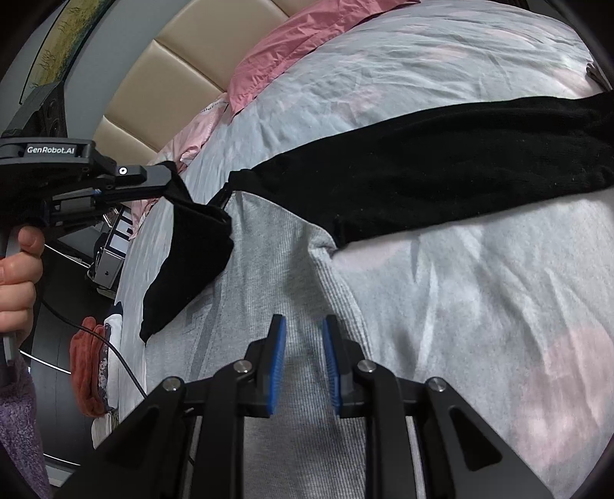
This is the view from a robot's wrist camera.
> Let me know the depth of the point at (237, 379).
The depth is 0.071 metres.
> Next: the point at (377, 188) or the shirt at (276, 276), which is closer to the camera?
That would be the point at (377, 188).
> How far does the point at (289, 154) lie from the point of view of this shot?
It's roughly 0.252 metres from the lens.
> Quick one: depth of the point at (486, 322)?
Looks like 0.086 metres.
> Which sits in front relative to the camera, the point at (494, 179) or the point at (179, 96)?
the point at (494, 179)
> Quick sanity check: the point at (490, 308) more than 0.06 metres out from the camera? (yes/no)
Yes.
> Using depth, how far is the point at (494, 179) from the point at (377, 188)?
I get 0.082 metres.
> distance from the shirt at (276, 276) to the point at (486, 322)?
Close to 0.156 metres.
